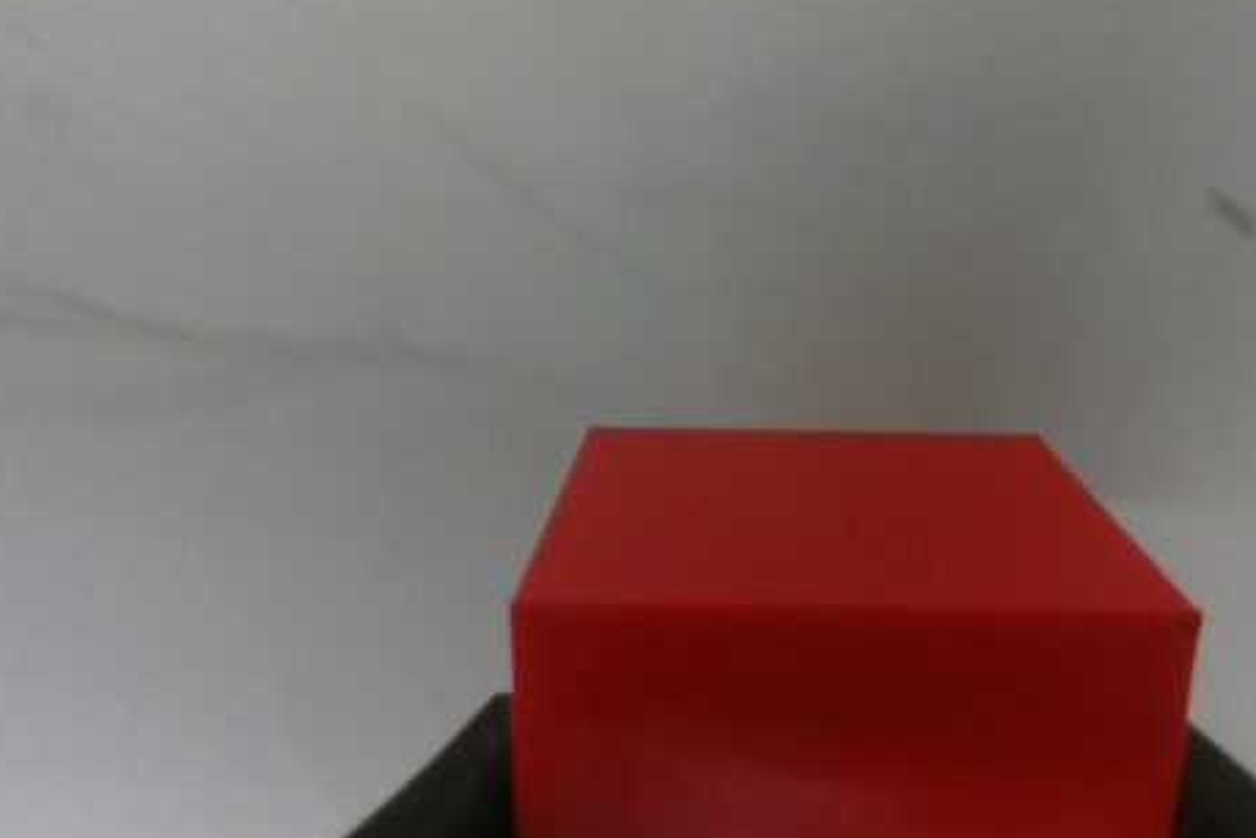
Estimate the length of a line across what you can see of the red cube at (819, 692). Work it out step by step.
Physical size ≈ 5.2 cm
Endpoints: (515, 692), (1185, 692)
Size in pixels = 1185 - 515 = 670 px
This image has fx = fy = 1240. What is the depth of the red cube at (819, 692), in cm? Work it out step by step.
Depth = focal length × physical size / size in pixels = 1240 × 5.2 / 670 = 9.6 cm
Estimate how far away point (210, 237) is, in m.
0.171
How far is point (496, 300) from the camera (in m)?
0.175
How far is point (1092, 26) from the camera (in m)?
0.169
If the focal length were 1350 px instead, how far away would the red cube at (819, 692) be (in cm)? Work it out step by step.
Depth = focal length × physical size / size in pixels = 1350 × 5.2 / 670 = 10.5 cm
